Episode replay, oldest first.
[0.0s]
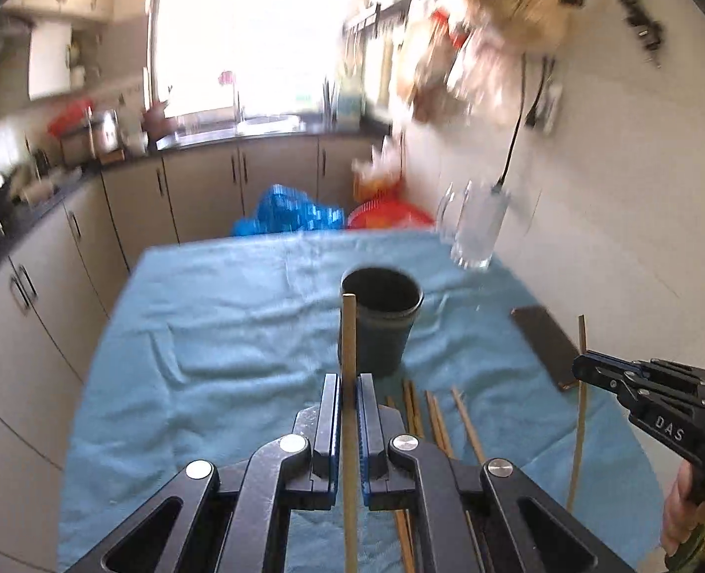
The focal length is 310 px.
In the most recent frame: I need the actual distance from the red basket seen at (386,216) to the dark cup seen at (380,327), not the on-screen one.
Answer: 78.4 cm
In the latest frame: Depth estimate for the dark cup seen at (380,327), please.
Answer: 27.7 cm
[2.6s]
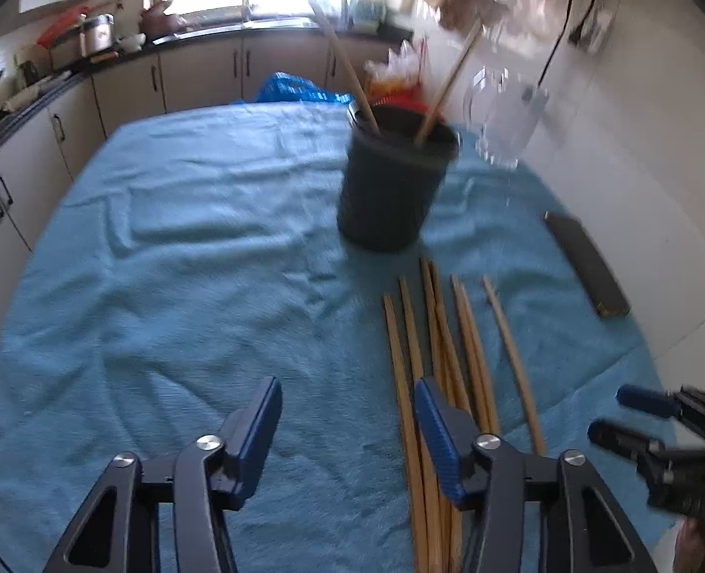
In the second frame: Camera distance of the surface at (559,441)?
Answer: 16.8 cm
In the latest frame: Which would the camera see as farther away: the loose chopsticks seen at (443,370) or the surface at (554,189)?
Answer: the surface at (554,189)
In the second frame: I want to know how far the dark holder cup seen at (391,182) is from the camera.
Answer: 19.5 cm
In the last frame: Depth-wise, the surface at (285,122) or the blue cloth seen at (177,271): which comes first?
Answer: the blue cloth seen at (177,271)
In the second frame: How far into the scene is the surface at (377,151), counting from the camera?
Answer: 18.1 cm
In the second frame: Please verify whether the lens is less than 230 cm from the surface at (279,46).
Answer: yes
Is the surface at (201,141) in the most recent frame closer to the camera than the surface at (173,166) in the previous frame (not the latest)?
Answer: yes
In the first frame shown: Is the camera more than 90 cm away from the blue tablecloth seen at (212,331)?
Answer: no
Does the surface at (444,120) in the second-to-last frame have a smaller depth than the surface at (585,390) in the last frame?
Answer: no
